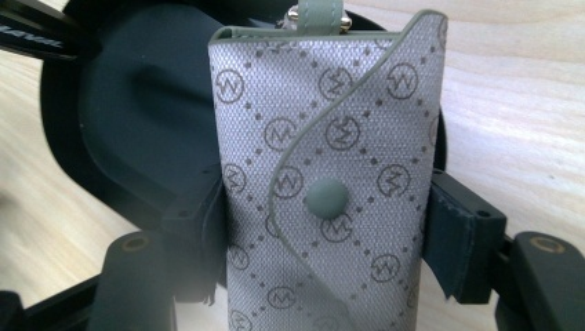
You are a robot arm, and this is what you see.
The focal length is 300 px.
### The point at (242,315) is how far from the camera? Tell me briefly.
8.8 centimetres.

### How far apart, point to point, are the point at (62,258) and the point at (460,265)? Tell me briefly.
Somewhere around 31.5 centimetres.

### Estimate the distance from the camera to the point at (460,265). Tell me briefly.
Approximately 7.1 centimetres.

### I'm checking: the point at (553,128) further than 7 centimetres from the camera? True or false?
True

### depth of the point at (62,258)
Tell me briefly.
Roughly 26.3 centimetres.

